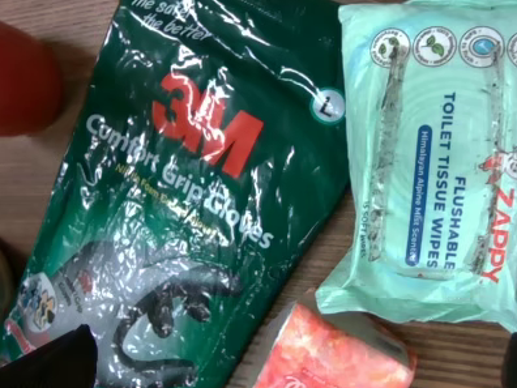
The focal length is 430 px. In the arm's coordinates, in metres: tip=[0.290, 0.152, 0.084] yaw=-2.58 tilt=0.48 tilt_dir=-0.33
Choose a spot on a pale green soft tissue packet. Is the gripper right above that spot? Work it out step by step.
Pale green soft tissue packet: pixel (454, 55)
Where the gripper would land: (353, 281)
Gap right in the image: about 0.033 m
Gap up in the image: about 0.080 m
Image right, in the arm's axes = (cos(yaw), sin(yaw)) = (cos(-2.58), sin(-2.58)) = (-0.846, -0.533)
Image up, in the arm's axes = (-sin(yaw), cos(yaw)) = (0.533, -0.846)
Move = gap right * image right + gap up * image up = 0.033 * (-0.846, -0.533) + 0.080 * (0.533, -0.846) = (0.015, -0.085) m
Target = tip + move = (0.290, 0.152) + (0.015, -0.085) = (0.305, 0.067) m
Distance to move = sqrt(0.015^2 + (-0.085)^2) = 0.086 m
Lined up (within 0.02 m)? 0.086 >= 0.02, so no
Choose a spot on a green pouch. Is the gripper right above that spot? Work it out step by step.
Green pouch: pixel (203, 179)
Where the gripper would land: (353, 281)
Gap right in the image: about -0.074 m
Gap up in the image: about 0.036 m
Image right, in the arm's axes = (cos(yaw), sin(yaw)) = (cos(-2.58), sin(-2.58)) = (-0.846, -0.533)
Image up, in the arm's axes = (-sin(yaw), cos(yaw)) = (0.533, -0.846)
Move = gap right * image right + gap up * image up = -0.074 * (-0.846, -0.533) + 0.036 * (0.533, -0.846) = (0.082, 0.009) m
Target = tip + move = (0.290, 0.152) + (0.082, 0.009) = (0.372, 0.161) m
Distance to move = sqrt(0.082^2 + 0.009^2) = 0.082 m
Lined up (within 0.02 m)? 0.082 >= 0.02, so no
